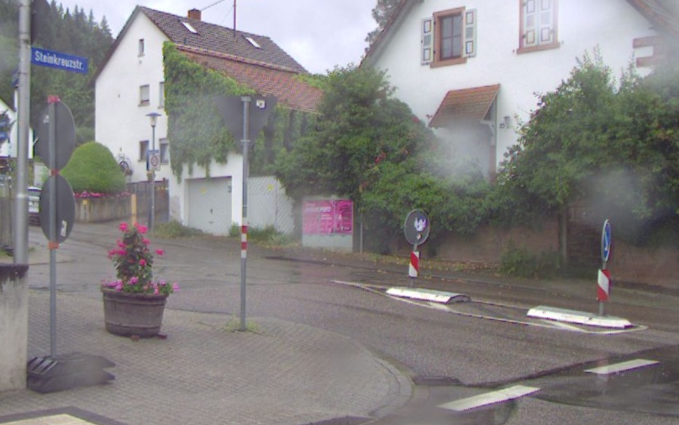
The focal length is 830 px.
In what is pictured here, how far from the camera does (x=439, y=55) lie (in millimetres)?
27037

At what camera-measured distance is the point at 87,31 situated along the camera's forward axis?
7466 millimetres

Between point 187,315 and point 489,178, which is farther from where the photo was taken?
point 489,178

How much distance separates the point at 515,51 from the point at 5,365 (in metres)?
21.3

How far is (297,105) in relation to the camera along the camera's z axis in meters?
30.9

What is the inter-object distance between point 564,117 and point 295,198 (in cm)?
976

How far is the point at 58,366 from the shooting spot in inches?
273

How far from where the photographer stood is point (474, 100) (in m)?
25.5

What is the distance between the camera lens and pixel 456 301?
15524 millimetres

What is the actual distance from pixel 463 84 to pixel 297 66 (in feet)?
71.0

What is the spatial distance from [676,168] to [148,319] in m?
14.2

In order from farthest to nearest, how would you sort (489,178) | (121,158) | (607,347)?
1. (121,158)
2. (489,178)
3. (607,347)

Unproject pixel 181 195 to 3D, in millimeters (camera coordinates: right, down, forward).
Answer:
(-6159, -647, 31874)

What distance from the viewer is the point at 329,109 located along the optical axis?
2699cm

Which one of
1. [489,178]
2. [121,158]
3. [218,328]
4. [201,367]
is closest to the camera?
[201,367]

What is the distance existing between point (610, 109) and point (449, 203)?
5246 mm

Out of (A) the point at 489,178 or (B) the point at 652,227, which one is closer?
(B) the point at 652,227

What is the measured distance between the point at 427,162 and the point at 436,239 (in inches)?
87.5

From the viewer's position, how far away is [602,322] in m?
14.8

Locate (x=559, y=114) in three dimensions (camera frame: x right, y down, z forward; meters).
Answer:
(5.08, -2.23, 21.44)

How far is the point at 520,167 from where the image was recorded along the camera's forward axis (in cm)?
2180

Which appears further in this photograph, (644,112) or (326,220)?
(326,220)

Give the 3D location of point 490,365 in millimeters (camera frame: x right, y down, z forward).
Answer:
(1610, 1639, 9738)
